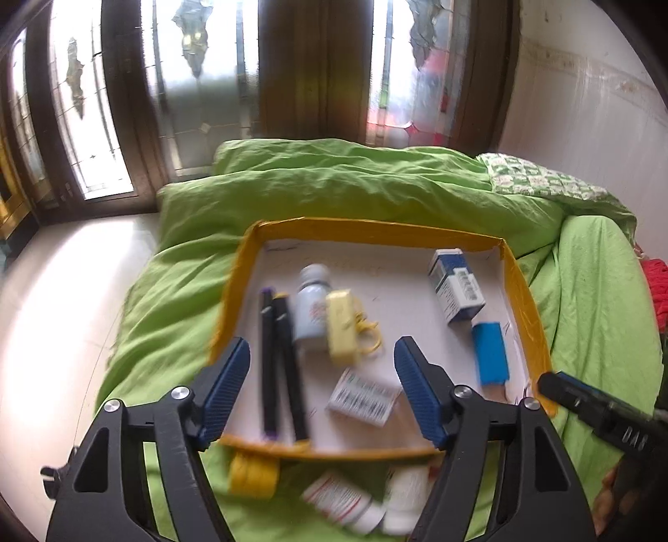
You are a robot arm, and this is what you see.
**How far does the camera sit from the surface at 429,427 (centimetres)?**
The surface at 429,427 sits about 6.8 cm away.

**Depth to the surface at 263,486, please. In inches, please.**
Looks like 5.1 in.

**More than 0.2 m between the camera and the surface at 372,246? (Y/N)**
Y

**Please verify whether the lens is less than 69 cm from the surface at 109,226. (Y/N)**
N

